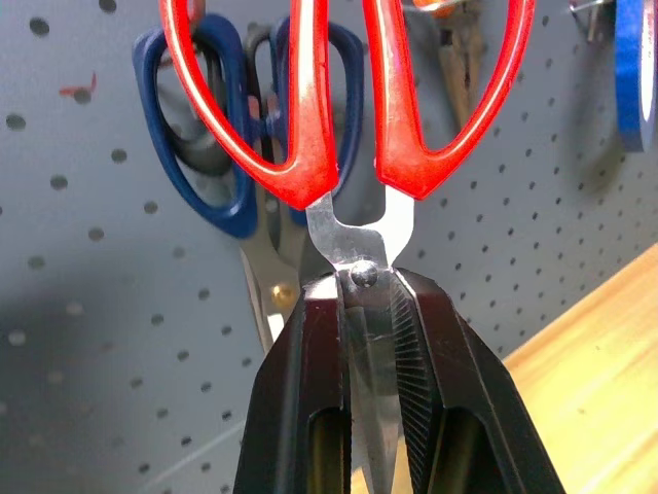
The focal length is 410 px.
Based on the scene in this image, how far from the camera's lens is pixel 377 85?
94 millimetres

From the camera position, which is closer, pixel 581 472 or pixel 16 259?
pixel 16 259

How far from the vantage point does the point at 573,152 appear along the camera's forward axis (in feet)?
0.915

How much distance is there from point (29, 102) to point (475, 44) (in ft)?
0.652

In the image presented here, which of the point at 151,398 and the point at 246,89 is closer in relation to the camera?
the point at 246,89

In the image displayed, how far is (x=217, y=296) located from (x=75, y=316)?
60mm

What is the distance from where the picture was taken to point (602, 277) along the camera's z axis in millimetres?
358

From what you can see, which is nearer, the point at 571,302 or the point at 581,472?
the point at 581,472

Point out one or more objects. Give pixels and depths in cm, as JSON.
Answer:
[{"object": "blue-handled scissors", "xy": [242, 211], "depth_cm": 15.3}]

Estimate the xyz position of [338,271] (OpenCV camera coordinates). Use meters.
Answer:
(0.003, 0.005, 0.100)

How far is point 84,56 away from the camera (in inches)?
5.66

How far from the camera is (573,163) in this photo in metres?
0.283

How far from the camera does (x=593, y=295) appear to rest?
0.354m

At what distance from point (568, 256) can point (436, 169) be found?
28.5 cm

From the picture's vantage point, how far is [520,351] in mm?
330

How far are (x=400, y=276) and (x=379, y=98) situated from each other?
42 mm

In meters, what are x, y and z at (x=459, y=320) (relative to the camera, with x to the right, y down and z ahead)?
(0.025, 0.013, 0.076)

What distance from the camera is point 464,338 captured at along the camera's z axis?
7.2 cm
